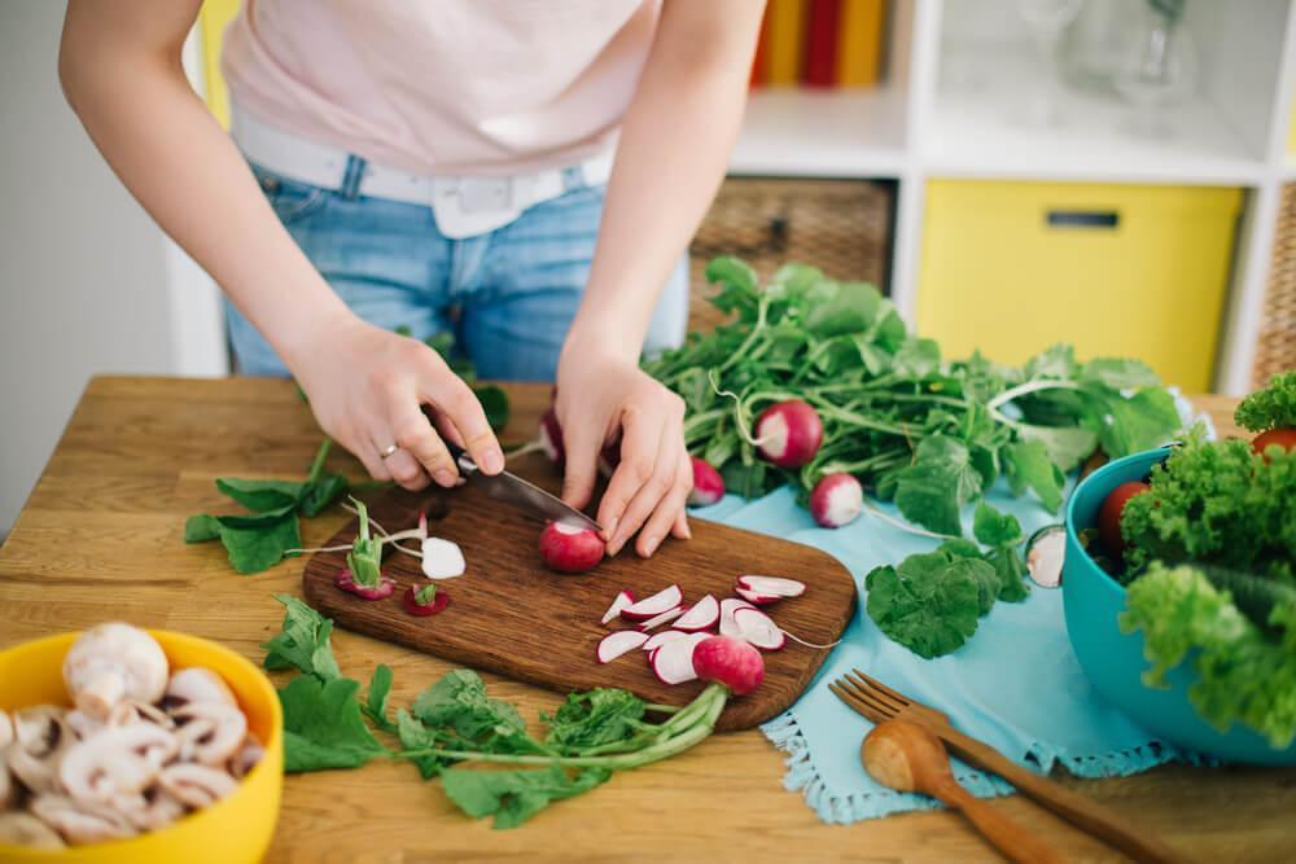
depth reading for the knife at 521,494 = 1.07 meters
